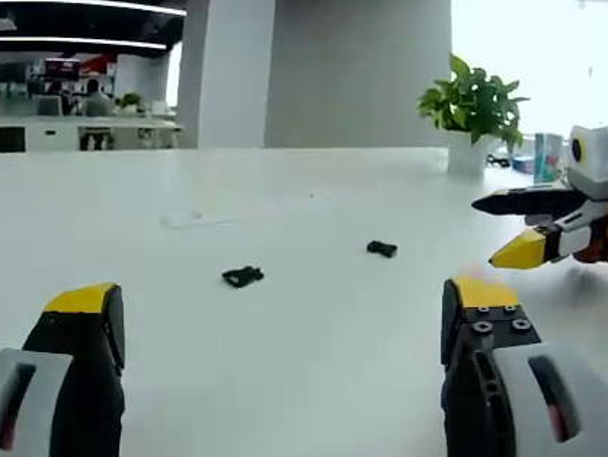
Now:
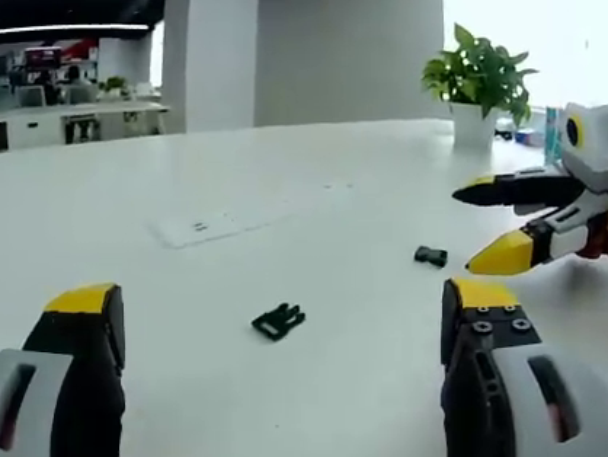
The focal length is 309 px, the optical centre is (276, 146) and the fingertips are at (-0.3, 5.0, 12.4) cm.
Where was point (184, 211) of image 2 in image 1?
[189, 215]
